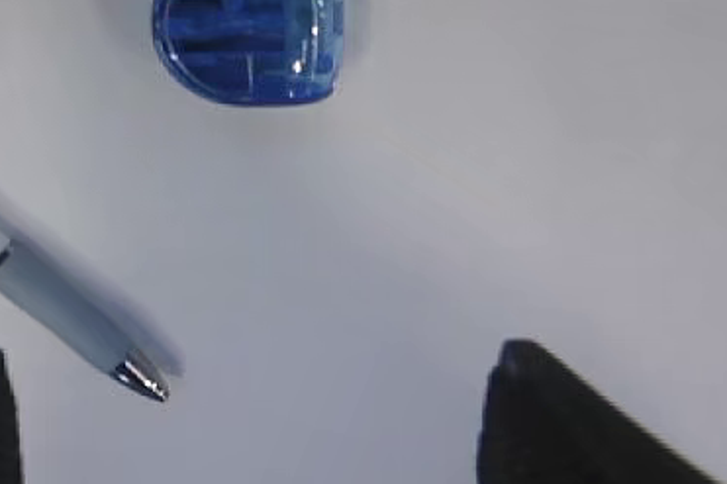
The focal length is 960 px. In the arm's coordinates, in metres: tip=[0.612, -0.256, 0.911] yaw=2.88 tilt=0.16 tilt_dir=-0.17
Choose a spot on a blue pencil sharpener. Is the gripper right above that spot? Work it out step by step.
Blue pencil sharpener: pixel (251, 6)
Going straight down, the gripper lands at: (305, 102)
Error right in the picture ~ -0.011 m
Error up in the picture ~ 0.020 m
Picture right, in the arm's axes = (cos(yaw), sin(yaw)) = (cos(2.88), sin(2.88)) = (-0.966, 0.259)
Picture up, in the arm's axes = (-sin(yaw), cos(yaw)) = (-0.259, -0.966)
Move = error right * picture right + error up * picture up = -0.011 * (-0.966, 0.259) + 0.020 * (-0.259, -0.966) = (0.005, -0.022) m
Target = tip + move = (0.612, -0.256) + (0.005, -0.022) = (0.617, -0.278) m
Length of the move = sqrt(0.005**2 + (-0.022)**2) = 0.023 m
Lined up (within 0.02 m)? 0.023 >= 0.02, so no
